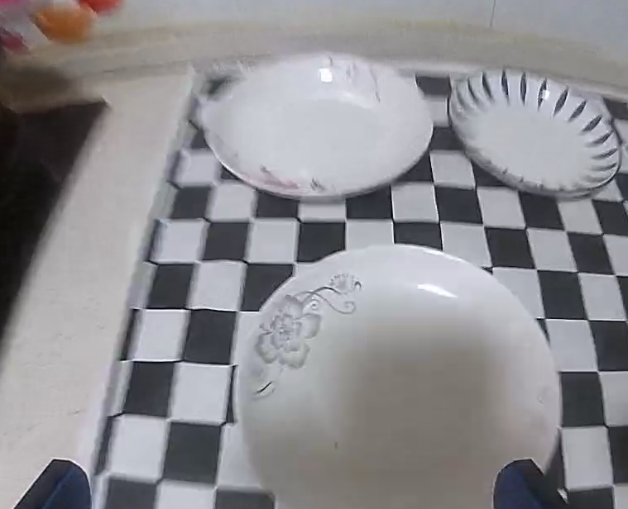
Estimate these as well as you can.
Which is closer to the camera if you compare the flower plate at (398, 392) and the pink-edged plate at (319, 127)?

flower plate

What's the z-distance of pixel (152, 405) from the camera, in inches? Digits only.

12.2

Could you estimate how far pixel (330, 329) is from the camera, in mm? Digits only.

337

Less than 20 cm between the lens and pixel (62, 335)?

no

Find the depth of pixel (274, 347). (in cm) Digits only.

32.2

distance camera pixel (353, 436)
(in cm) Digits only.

29.4

